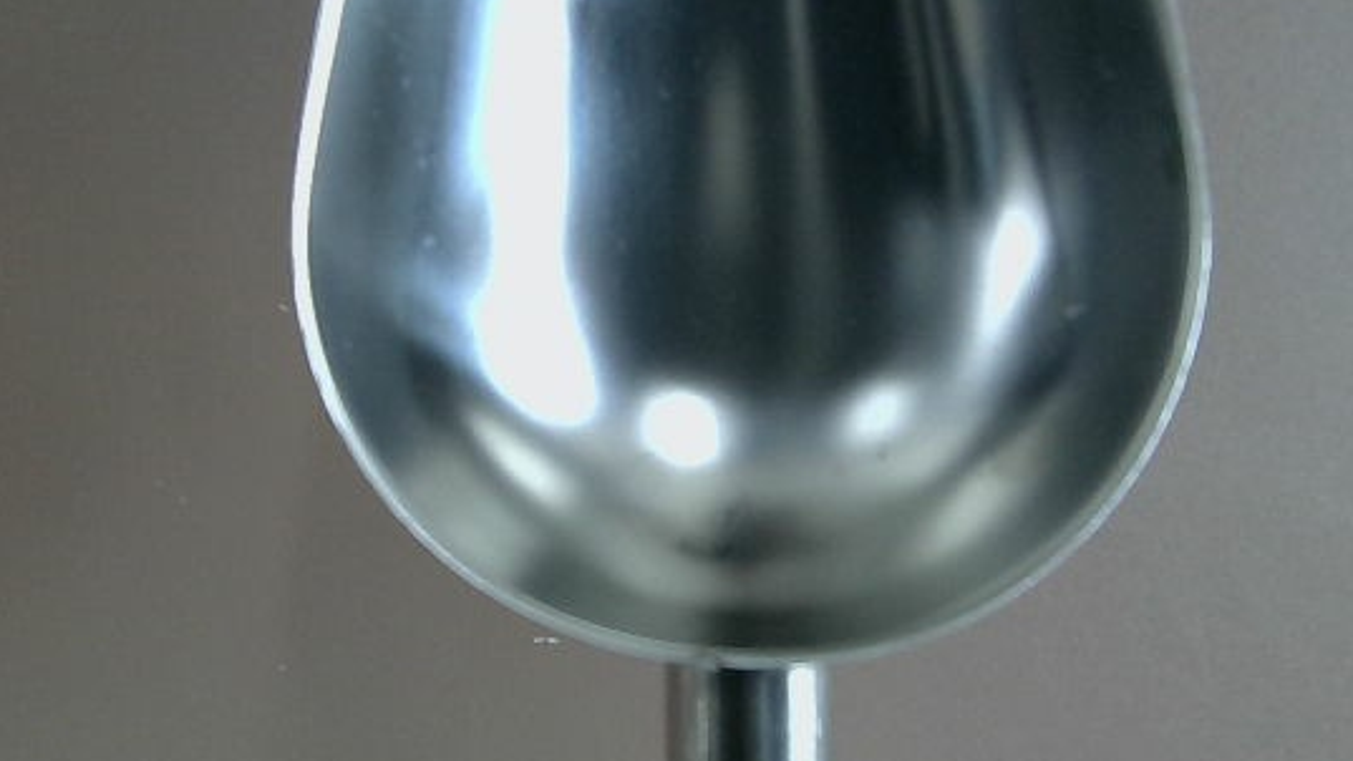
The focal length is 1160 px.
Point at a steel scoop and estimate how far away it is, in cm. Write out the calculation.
Location: (749, 210)
Edge pixels: (346, 435), (1155, 435)
Size in pixels = 1155 - 346 = 809 px
Actual size: about 9.0 cm
Distance = focal length * actual size / size in pixels = 1160 * 9.0 / 809 = 12.9 cm
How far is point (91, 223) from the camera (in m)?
0.28
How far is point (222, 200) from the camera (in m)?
0.28
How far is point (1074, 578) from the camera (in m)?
0.30
